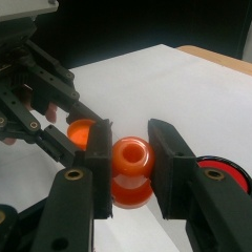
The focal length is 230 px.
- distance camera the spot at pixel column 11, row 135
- Roughly 0.159m
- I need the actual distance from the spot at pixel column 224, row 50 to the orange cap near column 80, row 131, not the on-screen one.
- Roughly 1.401m
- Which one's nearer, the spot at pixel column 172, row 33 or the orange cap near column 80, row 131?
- The orange cap near column 80, row 131
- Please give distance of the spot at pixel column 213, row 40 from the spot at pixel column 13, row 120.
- Roughly 1.281m
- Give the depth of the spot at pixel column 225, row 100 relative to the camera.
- Roughly 0.375m
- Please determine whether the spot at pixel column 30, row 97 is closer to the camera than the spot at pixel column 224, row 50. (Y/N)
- Y
